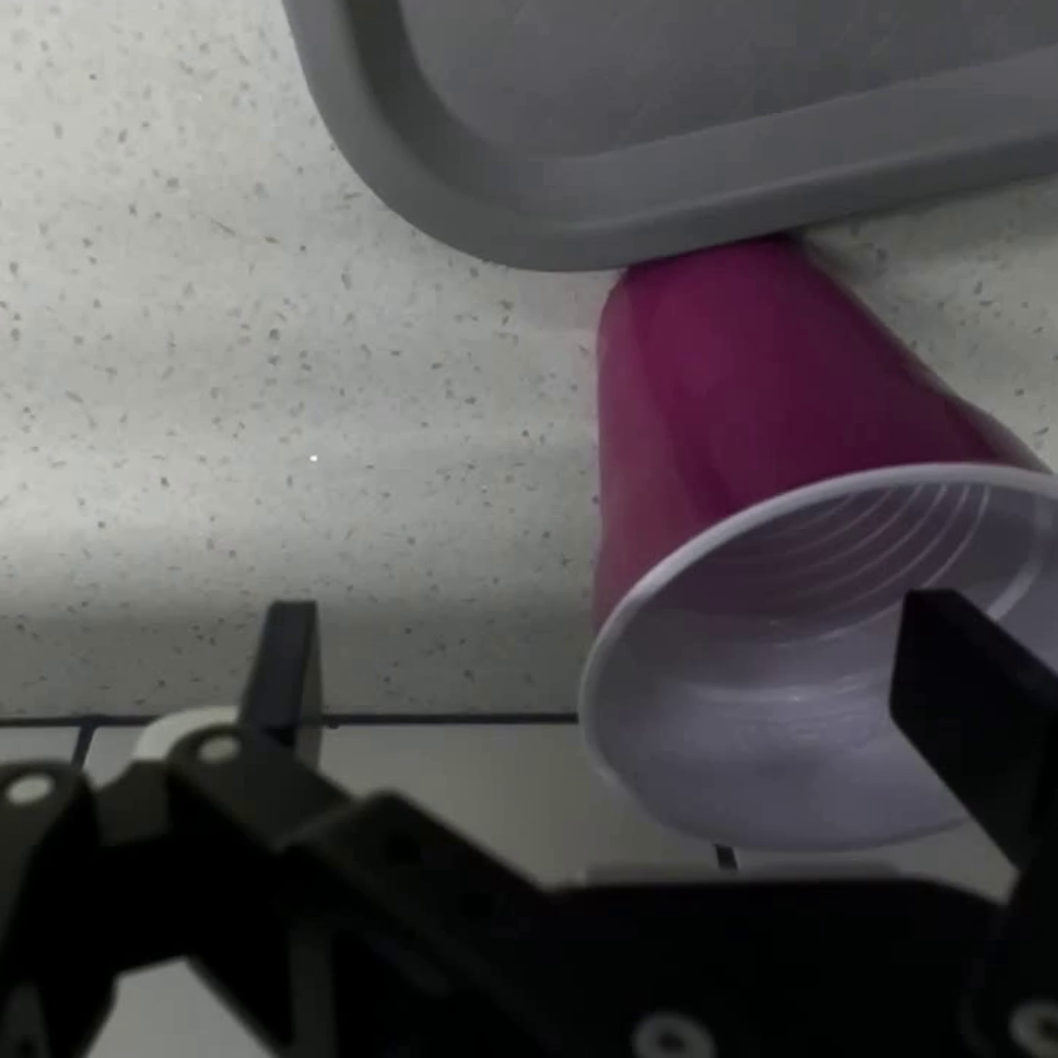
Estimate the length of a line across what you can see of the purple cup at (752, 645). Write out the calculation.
True span ≈ 8.7 cm
Endpoints: (632, 793), (956, 397)
Span in the image = √((956 − 632)² + (793 − 397)²) = 512 px
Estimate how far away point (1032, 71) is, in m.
0.222
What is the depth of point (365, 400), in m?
0.281
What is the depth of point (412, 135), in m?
0.223
